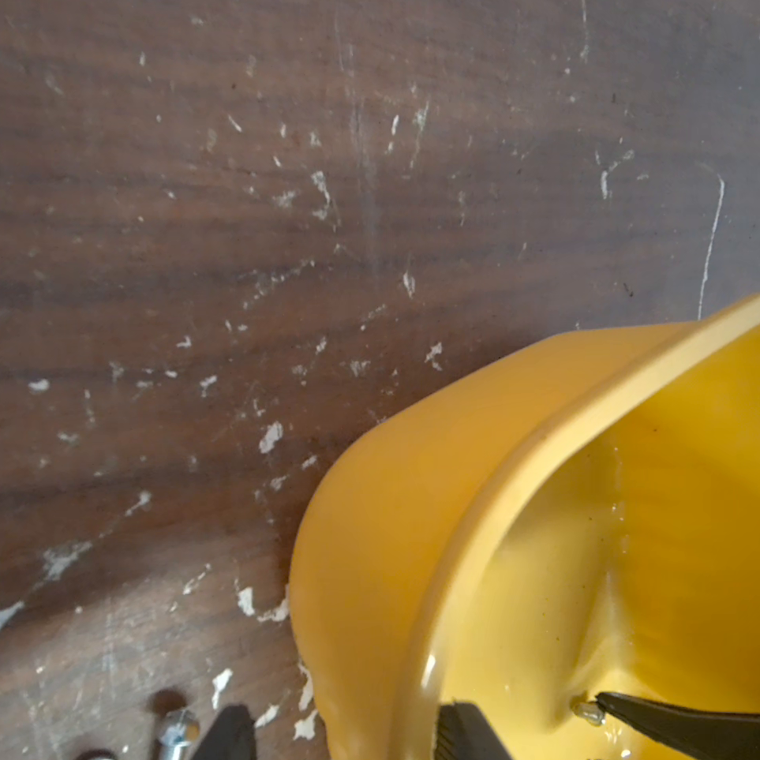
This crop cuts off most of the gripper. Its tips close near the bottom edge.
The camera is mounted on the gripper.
**Give the end-effector-frame move to the wood among white flakes @ column 271, row 438, all three parts. Roughly is fine.**
Left by 0.02 metres, then up by 0.03 metres, then forward by 0.05 metres.

